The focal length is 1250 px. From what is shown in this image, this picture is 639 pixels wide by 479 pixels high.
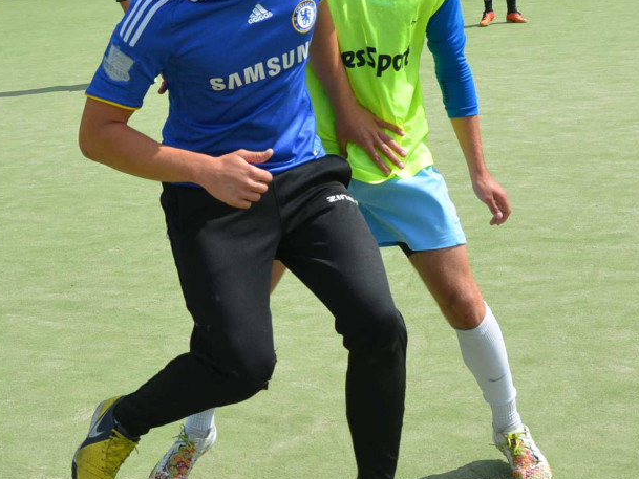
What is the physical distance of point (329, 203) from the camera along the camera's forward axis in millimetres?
3520

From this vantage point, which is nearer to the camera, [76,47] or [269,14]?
[269,14]

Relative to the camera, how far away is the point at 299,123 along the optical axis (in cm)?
360

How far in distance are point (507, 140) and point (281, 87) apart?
524cm

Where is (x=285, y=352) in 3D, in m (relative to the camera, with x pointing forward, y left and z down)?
(5.08, 0.14, 0.46)

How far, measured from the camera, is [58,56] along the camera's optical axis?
13970 mm

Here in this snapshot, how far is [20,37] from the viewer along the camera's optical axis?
15.9m

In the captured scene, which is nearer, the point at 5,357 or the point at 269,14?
the point at 269,14

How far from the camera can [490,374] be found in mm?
3965

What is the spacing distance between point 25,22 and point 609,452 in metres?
14.8

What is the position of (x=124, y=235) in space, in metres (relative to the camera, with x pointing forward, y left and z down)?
(6.80, 1.06, -0.02)

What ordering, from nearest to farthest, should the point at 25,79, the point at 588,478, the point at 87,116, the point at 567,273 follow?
1. the point at 87,116
2. the point at 588,478
3. the point at 567,273
4. the point at 25,79

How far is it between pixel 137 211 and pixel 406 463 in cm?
359

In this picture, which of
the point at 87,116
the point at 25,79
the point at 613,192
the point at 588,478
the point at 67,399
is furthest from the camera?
the point at 25,79

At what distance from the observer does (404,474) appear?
4.03 metres

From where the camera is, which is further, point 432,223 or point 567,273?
point 567,273

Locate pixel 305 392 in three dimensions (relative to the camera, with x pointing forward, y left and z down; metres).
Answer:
(4.66, 0.05, 0.57)

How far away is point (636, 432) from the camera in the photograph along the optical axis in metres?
4.19

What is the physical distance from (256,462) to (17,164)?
5095mm

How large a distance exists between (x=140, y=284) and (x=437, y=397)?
1920mm

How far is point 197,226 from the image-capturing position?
11.3 feet

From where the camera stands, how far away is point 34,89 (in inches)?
466

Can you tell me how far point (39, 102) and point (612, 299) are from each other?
275 inches
